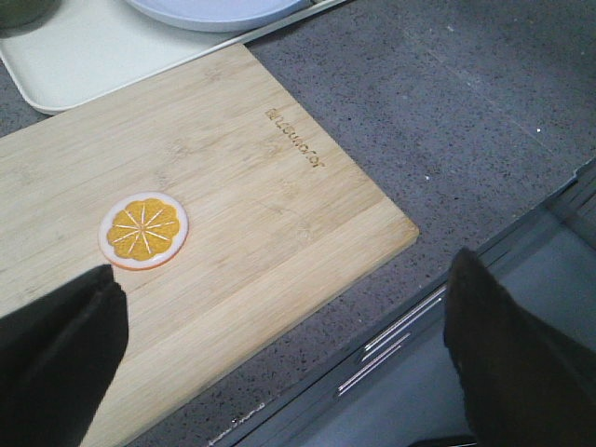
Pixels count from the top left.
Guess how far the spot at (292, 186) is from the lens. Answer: Along the camera's viewing axis, the spot at (292, 186) is 334 mm out.
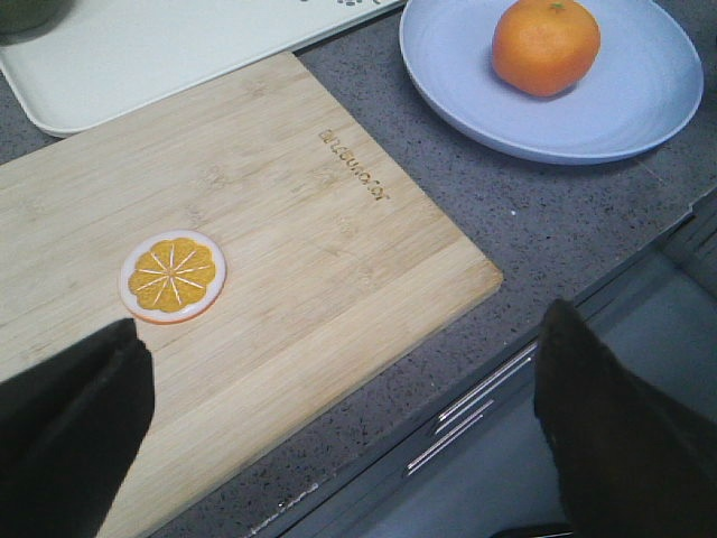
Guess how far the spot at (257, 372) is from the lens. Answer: Along the camera's viewing axis, the spot at (257, 372) is 282 mm out.
